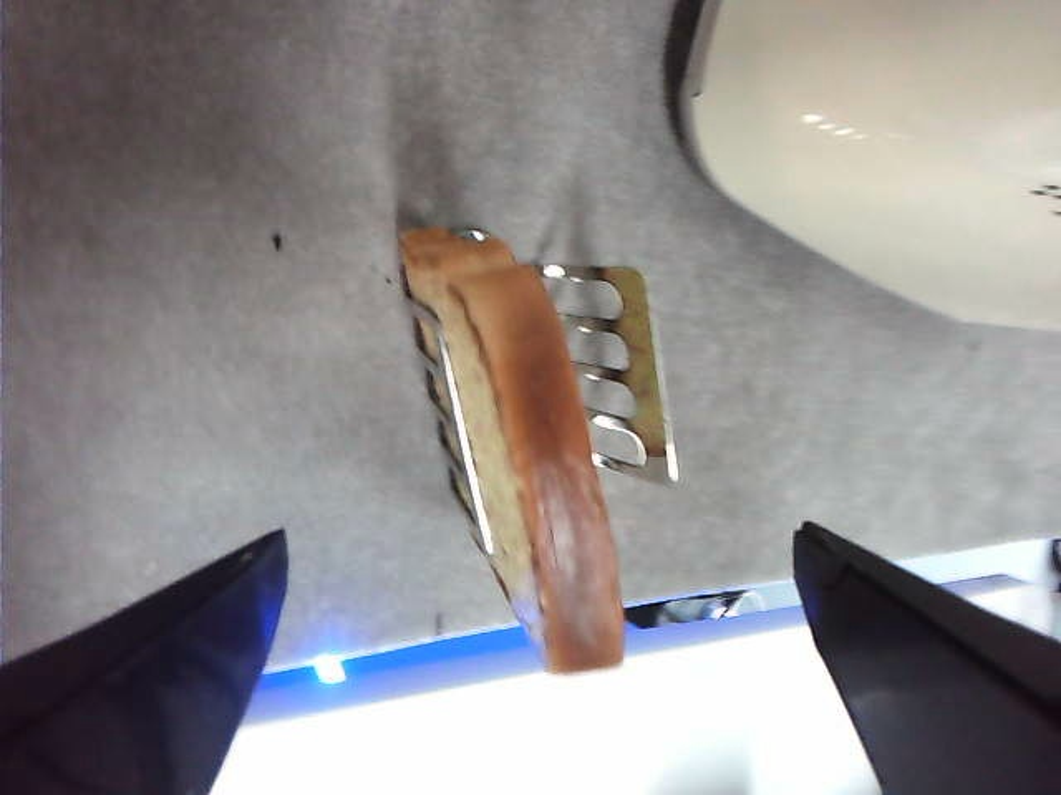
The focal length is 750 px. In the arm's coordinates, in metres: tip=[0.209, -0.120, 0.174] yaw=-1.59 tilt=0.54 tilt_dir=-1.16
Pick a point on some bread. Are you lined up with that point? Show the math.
Bread: pixel (554, 563)
Spot straight below the gripper: (321, 425)
Gap right in the picture ≈ 0.018 m
Gap up in the picture ≈ -0.011 m
Picture right, in the arm's axes = (cos(yaw), sin(yaw)) = (cos(-1.59), sin(-1.59)) = (-0.019, -1.000)
Picture up, in the arm's axes = (-sin(yaw), cos(yaw)) = (1.000, -0.019)
Move = gap right · picture right + gap up · picture up = 0.018 · (-0.019, -1.000) + (-0.011) · (1.000, -0.019) = (-0.011, -0.018) m
Goal = tip + move = (0.209, -0.120) + (-0.011, -0.018) = (0.198, -0.138) m
Distance to move = √((-0.011)² + (-0.018)²) = 0.021 m
Lined up (within 0.02 m)? 0.021 ≥ 0.02, so no
